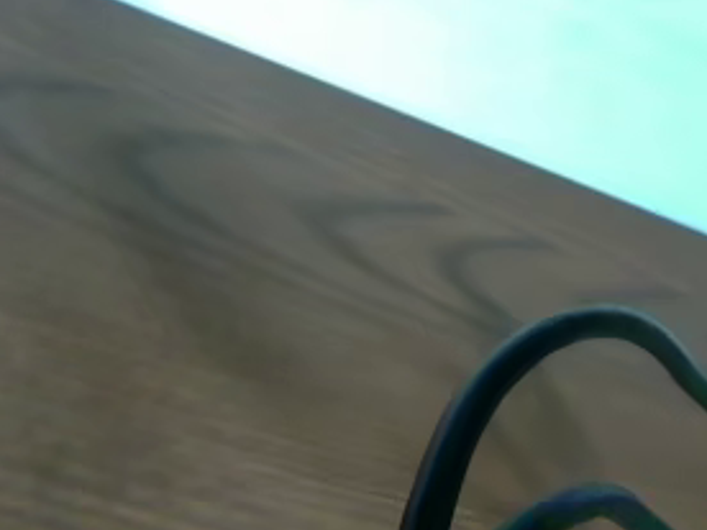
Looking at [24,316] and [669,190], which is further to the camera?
[669,190]

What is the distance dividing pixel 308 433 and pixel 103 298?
0.125 m

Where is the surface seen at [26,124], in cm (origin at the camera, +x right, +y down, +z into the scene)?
(-17.0, -7.3, 45.3)

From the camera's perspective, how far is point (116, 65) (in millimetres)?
493

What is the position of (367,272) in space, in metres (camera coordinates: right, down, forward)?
(0.009, 0.005, 0.501)

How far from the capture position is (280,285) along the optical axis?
0.473 meters

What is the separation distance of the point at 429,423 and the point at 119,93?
0.842 ft

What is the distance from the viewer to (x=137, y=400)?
0.411 metres

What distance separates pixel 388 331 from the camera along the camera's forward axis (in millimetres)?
490

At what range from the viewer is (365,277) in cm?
50.1

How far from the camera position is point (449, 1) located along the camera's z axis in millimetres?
494

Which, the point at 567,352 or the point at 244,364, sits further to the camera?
the point at 567,352

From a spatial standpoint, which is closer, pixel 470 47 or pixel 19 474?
pixel 19 474

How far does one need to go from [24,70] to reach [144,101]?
64mm

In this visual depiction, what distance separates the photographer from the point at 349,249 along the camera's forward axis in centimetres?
50.4

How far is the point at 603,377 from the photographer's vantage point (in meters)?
0.546

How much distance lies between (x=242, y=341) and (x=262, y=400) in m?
0.034

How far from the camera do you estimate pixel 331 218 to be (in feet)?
1.670

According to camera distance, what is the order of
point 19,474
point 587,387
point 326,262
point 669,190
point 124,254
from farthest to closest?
point 669,190 → point 587,387 → point 326,262 → point 124,254 → point 19,474

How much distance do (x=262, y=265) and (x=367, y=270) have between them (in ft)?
0.216

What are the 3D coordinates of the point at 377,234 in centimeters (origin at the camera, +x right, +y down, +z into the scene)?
(1.6, -1.8, 51.8)

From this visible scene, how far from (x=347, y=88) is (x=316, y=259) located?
13.5cm

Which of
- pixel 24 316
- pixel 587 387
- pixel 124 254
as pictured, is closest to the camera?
pixel 24 316
